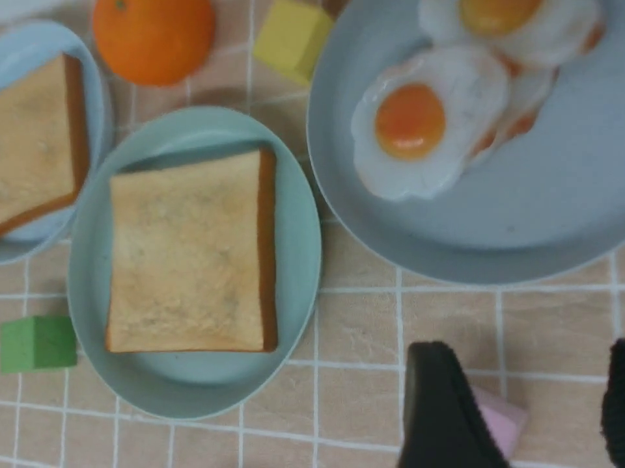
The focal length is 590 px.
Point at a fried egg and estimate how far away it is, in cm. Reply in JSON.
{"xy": [431, 106], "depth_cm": 28.8}
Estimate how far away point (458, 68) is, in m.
0.284
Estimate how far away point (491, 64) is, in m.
0.277
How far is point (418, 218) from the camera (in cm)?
30.1
